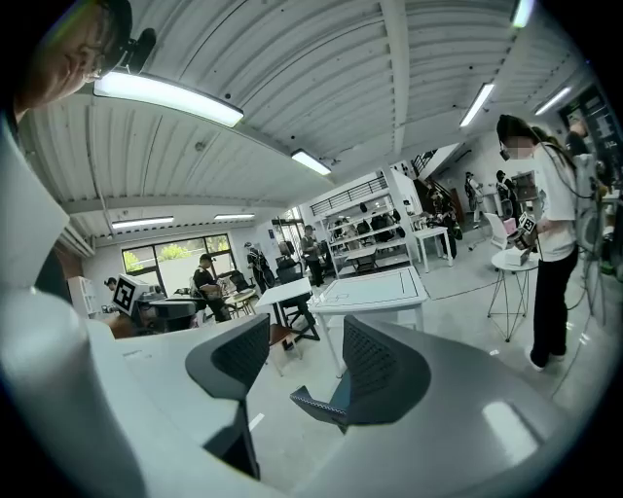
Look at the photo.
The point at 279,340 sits 135 centimetres from the camera.
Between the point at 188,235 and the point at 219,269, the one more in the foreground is the point at 188,235.
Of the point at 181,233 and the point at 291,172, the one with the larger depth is the point at 181,233.
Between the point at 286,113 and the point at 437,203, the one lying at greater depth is the point at 437,203.
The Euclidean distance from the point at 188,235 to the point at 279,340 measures 446 centimetres.
